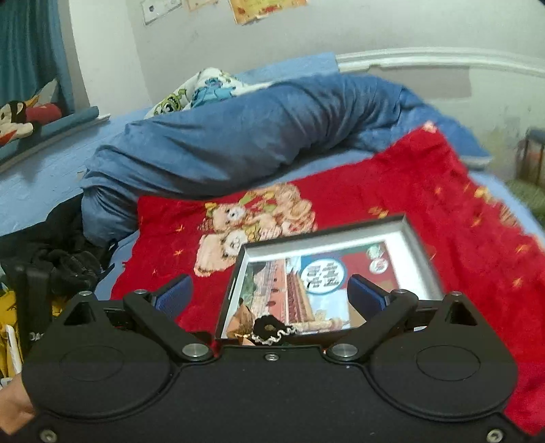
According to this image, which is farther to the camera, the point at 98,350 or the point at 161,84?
the point at 161,84

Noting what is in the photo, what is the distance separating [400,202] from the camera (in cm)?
51.5

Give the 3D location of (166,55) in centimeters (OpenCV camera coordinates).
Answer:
(-61.4, -93.1, 118.1)

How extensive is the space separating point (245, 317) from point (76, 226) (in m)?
0.76

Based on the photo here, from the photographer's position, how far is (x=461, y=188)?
0.47m

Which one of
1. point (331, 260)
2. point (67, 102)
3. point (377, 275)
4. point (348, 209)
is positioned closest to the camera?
point (377, 275)

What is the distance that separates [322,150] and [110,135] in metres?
1.03

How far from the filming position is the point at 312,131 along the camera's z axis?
2.557ft

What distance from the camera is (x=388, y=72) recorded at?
1006 mm

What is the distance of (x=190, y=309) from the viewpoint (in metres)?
0.42

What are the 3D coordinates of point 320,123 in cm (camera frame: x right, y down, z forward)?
(15.6, -29.1, 76.7)

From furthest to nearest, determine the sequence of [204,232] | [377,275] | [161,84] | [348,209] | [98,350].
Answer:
[161,84] → [204,232] → [348,209] → [377,275] → [98,350]

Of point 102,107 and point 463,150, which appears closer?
point 463,150

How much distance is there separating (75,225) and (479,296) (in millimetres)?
1089

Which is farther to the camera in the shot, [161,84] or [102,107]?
[161,84]

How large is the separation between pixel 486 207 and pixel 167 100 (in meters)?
1.43

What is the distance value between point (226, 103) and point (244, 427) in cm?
81.3

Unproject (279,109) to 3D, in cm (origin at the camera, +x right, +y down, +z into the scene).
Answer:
(2.5, -31.2, 71.8)

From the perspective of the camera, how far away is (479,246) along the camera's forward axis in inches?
13.13

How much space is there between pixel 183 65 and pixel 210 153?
0.87 m

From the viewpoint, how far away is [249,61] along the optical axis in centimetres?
114.6

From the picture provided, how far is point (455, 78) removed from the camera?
89.9 cm

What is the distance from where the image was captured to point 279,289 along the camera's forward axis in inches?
16.41
